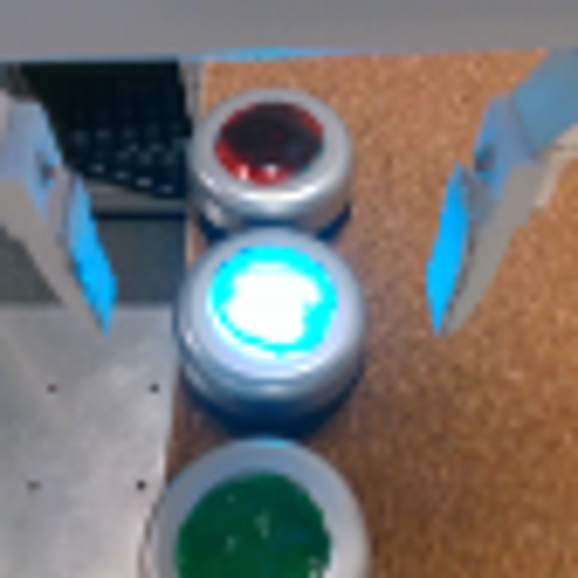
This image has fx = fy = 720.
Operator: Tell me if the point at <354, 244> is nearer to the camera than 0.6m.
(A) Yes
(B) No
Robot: A
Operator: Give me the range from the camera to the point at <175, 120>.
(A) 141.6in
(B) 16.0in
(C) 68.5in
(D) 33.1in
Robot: C
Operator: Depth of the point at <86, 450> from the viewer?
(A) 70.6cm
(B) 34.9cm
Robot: A
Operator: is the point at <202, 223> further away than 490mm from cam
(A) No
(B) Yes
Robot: A
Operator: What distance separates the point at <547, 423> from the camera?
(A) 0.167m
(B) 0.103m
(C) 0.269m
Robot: C
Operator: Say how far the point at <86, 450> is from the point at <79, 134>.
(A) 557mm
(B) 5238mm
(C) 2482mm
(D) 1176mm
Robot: D
